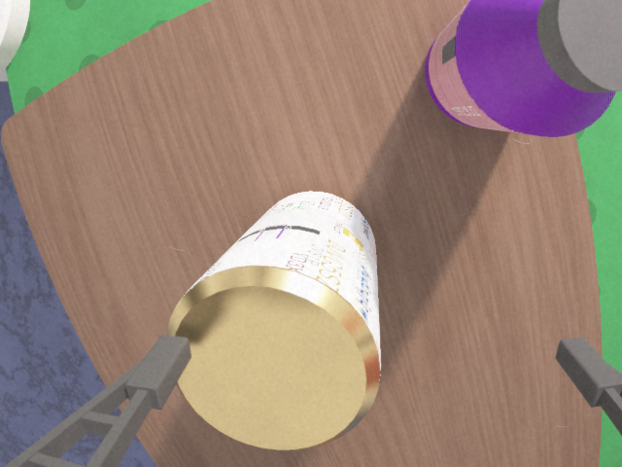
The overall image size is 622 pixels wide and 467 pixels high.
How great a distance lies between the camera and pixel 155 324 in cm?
26.3

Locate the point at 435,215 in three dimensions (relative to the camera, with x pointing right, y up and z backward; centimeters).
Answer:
(6.6, 1.0, -22.1)

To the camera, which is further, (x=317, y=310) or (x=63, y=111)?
(x=63, y=111)

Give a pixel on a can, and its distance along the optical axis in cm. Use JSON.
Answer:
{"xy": [286, 327], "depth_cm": 11.3}

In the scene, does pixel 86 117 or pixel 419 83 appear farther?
pixel 86 117

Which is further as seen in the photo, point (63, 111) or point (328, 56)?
point (63, 111)

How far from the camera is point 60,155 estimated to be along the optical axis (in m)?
0.241

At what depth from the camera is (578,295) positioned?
22.1 cm

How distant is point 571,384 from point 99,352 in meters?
0.331

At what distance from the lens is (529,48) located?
0.306 feet

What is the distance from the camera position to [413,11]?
19.4cm

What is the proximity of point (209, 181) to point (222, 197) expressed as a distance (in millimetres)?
12

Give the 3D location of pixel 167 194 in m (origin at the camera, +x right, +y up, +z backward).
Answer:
(-0.083, 0.023, -0.238)

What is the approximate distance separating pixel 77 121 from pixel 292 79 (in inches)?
5.40

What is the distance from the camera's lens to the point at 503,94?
111 mm

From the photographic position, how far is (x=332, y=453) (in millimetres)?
274

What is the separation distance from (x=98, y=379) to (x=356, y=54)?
1420 millimetres

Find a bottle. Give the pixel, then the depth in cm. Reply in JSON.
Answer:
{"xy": [540, 61], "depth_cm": 9.2}

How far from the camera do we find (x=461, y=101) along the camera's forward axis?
0.487ft
